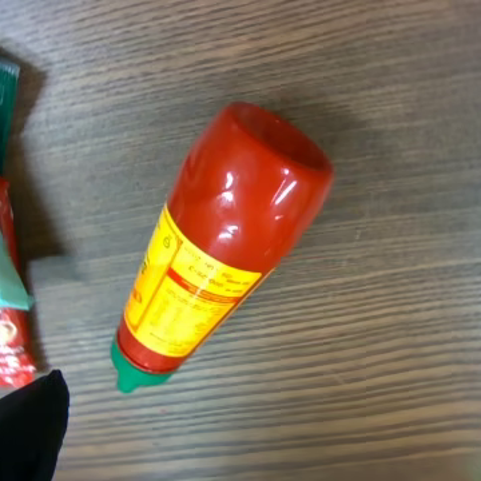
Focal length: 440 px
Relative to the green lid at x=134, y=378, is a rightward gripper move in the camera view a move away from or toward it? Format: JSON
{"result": "away from"}
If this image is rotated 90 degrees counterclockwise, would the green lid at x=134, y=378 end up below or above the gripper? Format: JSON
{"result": "below"}
